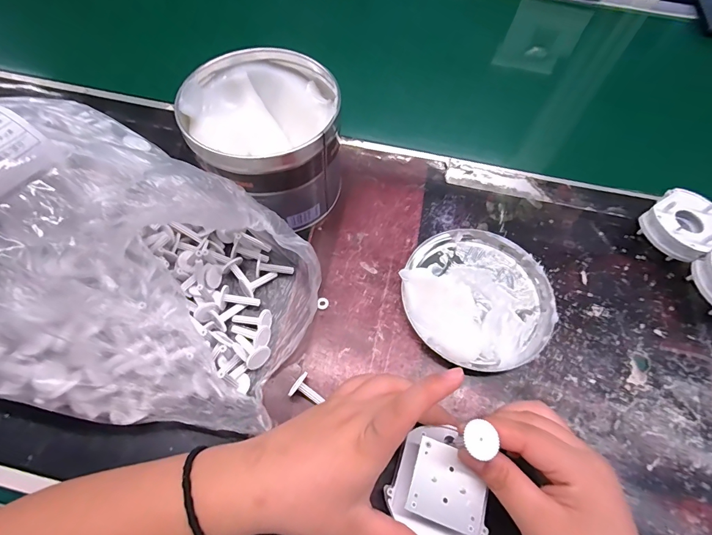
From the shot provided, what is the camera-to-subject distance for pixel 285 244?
11.01 inches

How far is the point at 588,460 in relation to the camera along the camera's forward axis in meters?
0.194

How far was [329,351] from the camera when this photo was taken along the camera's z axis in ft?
0.972

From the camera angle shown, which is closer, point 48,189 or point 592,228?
point 48,189

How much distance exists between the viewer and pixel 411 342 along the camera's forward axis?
0.993 feet

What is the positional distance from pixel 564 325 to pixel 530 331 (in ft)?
0.106

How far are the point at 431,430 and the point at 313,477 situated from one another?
0.089 metres

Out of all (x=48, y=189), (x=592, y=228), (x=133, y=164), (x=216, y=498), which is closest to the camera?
(x=216, y=498)

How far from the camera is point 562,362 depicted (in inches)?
11.78

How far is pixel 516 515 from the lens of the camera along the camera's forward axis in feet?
0.647

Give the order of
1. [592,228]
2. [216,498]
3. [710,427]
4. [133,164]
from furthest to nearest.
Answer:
[592,228], [710,427], [133,164], [216,498]

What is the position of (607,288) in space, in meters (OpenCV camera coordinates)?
(0.231, 0.020, 0.333)

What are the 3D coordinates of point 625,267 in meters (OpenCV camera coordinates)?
(0.256, 0.000, 0.343)

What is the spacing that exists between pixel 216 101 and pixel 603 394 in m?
0.406

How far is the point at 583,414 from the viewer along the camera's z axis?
28.1 centimetres

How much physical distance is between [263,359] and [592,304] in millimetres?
292

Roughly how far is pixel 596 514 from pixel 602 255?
24.3 cm

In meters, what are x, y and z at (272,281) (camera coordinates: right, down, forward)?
(-0.074, 0.013, 0.321)

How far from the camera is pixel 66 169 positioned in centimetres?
22.5

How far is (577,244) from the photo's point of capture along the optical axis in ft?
1.161

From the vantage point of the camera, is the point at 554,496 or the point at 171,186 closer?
the point at 554,496

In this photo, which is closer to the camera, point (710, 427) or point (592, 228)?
point (710, 427)

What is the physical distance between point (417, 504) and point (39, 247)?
0.895ft
